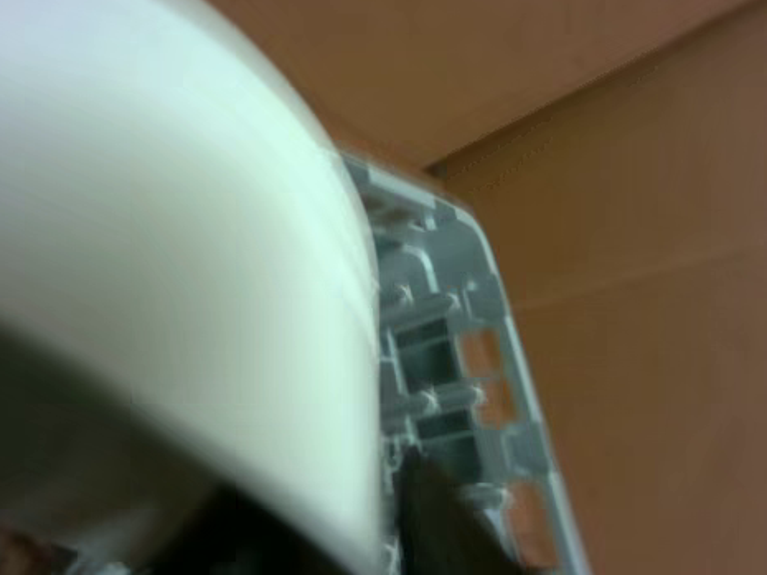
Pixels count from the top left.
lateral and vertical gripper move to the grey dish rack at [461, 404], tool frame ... 7 centimeters to the right / 13 centimeters down
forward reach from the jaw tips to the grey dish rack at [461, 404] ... 18 centimeters
